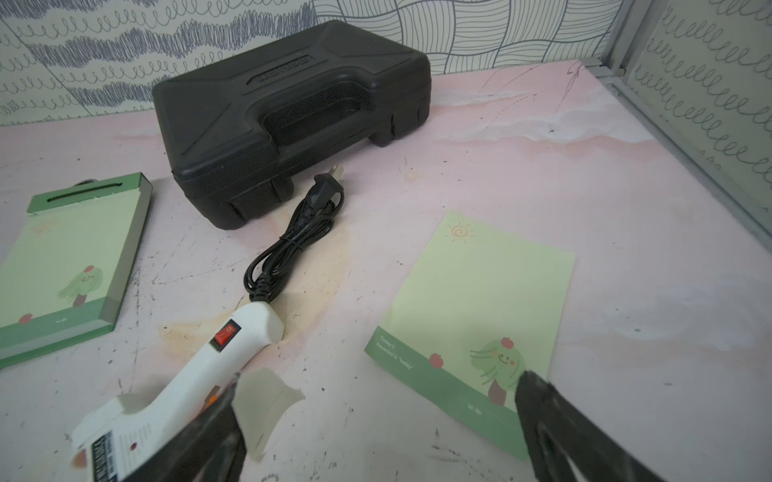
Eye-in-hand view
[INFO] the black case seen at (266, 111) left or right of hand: left
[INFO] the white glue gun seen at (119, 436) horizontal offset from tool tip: left 12.7 cm
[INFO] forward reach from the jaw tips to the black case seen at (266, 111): 18.1 cm
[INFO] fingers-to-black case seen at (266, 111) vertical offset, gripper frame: up 7.4 cm
